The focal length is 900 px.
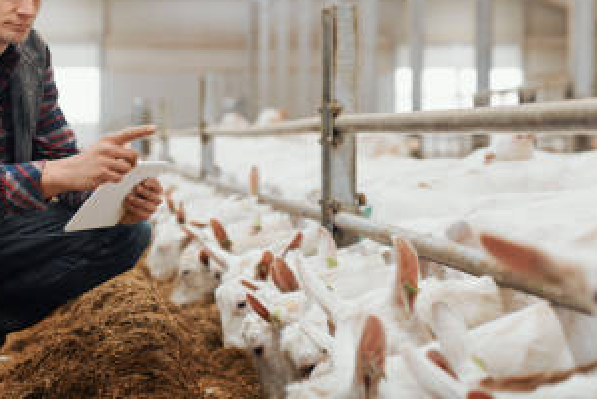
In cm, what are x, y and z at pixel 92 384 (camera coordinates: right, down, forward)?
(-63, 57, 274)

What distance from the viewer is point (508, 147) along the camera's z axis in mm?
6353

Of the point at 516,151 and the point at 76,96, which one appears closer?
the point at 516,151

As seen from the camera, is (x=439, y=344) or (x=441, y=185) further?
(x=441, y=185)

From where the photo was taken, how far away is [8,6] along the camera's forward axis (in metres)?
2.45

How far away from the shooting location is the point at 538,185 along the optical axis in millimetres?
5697

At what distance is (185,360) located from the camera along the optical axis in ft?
9.77

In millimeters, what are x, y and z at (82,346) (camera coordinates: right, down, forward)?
(-760, 517, 3124)

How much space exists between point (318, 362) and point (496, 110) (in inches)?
29.3

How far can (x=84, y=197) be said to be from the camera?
292cm

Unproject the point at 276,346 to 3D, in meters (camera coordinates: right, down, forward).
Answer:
(-0.06, 0.39, 2.44)

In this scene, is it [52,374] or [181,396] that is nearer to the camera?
[181,396]

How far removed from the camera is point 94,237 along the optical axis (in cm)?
275

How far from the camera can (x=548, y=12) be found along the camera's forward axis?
2382cm

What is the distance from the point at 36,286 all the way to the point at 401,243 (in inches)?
45.8

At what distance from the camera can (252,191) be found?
508cm

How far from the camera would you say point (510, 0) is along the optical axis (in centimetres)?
2366

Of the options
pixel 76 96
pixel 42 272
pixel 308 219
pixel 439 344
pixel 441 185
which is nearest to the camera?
pixel 439 344

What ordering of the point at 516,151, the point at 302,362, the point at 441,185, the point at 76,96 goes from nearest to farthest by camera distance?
the point at 302,362 < the point at 441,185 < the point at 516,151 < the point at 76,96

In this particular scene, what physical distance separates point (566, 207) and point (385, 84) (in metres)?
20.3

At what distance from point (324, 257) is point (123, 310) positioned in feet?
2.62

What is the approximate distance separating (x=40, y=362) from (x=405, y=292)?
63.2 inches

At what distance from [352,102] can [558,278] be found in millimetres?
2144
